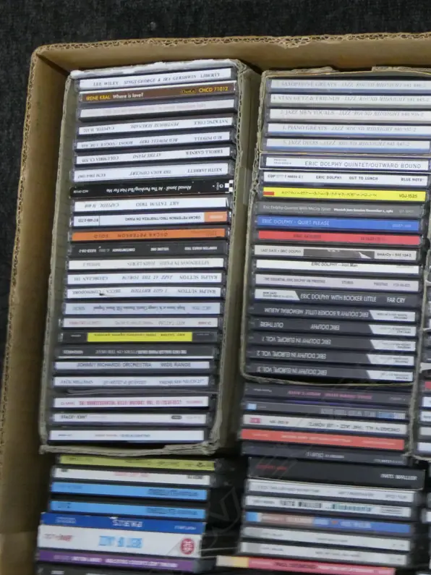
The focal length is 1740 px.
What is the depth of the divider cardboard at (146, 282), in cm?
130.2
